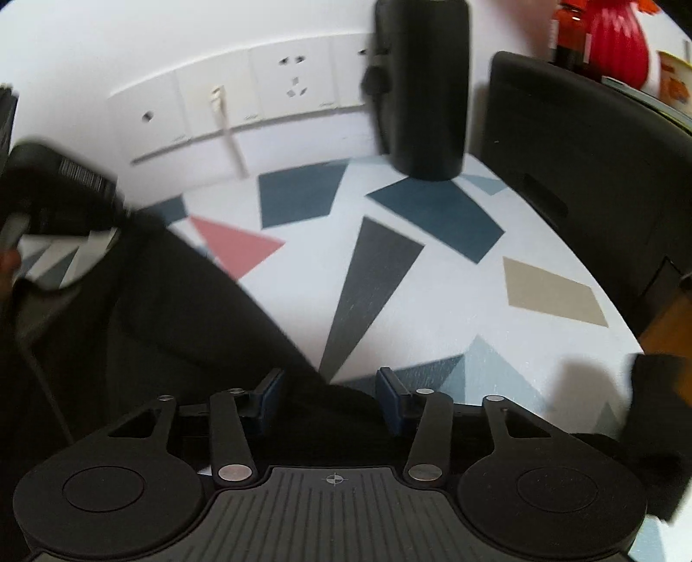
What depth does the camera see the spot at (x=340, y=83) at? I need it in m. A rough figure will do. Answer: Close to 0.29 meters.
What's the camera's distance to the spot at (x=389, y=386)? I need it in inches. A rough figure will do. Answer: Close to 5 inches.
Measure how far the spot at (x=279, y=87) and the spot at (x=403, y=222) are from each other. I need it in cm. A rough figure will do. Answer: Around 20 centimeters, point to point.
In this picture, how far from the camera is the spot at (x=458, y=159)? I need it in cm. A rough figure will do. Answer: Around 29 centimeters.
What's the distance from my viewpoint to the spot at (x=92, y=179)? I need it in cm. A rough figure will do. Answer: The depth is 16 centimeters.
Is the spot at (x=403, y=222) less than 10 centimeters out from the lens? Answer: nope
